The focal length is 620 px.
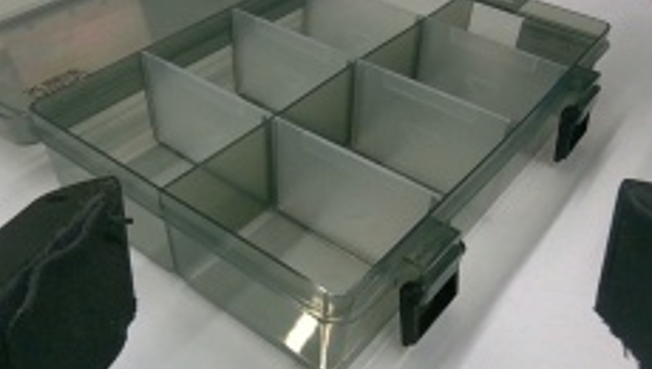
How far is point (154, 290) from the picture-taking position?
0.198m

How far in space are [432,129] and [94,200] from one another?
15.6cm

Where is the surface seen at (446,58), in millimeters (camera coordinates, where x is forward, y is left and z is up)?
(265, -51, 53)

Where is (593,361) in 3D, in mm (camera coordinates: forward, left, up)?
(185, -83, -55)

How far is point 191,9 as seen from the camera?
13.83 inches

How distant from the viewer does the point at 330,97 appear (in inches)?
9.06

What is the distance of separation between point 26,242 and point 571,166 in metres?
0.233

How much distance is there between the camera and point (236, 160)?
7.88 inches

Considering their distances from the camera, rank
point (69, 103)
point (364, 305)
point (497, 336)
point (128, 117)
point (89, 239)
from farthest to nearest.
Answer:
point (128, 117)
point (69, 103)
point (497, 336)
point (364, 305)
point (89, 239)

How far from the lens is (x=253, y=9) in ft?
0.892

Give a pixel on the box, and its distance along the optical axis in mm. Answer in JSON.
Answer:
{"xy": [321, 168], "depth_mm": 201}

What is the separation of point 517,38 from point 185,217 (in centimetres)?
19.2

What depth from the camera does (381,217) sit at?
0.195 metres

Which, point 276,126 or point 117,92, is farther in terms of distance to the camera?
point 117,92

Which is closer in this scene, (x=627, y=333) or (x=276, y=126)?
(x=627, y=333)

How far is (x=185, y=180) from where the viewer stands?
0.184 meters

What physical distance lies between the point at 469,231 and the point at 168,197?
0.373 feet

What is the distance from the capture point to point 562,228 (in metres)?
0.232
